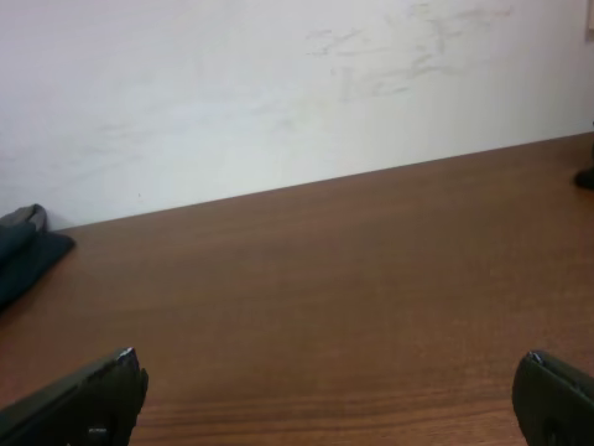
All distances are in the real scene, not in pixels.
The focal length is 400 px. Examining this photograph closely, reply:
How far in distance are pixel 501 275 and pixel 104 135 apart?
578 millimetres

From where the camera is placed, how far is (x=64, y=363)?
1.307 ft

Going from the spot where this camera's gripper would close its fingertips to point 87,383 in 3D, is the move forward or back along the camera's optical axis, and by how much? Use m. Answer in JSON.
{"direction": "back", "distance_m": 0.018}

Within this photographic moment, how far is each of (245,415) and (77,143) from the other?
52.3cm

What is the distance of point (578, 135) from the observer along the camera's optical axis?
21.68 inches

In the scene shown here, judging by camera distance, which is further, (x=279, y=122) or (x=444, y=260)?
(x=279, y=122)

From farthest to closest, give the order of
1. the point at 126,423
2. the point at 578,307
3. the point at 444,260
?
the point at 444,260 → the point at 578,307 → the point at 126,423

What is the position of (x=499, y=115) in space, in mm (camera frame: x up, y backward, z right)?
(154, -554, 292)

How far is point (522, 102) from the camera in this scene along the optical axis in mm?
541

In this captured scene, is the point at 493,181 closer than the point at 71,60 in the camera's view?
Yes

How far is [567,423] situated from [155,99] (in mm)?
618

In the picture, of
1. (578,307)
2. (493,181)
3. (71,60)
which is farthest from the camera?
(71,60)

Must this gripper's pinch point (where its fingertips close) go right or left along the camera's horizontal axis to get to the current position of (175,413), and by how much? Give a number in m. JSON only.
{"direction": "left", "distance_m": 0.099}

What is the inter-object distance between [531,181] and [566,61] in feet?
0.606

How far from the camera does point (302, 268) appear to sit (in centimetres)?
43.5

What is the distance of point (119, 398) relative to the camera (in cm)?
8.8

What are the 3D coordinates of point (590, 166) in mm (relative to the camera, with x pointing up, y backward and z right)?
(70, -466, 364)

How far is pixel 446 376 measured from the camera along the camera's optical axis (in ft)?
0.907

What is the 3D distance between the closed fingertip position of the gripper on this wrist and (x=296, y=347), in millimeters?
253

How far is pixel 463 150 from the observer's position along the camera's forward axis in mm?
584

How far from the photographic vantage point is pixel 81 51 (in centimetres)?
57.1

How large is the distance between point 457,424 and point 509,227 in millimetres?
237

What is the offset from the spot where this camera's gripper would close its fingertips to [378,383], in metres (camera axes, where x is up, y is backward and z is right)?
(-0.082, -0.192, 0.052)

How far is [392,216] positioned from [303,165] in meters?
0.191

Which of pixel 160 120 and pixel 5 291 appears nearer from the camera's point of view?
pixel 5 291

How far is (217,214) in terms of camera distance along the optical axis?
0.609 meters

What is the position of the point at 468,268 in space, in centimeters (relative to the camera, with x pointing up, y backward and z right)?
(-4.3, -36.7, 16.2)
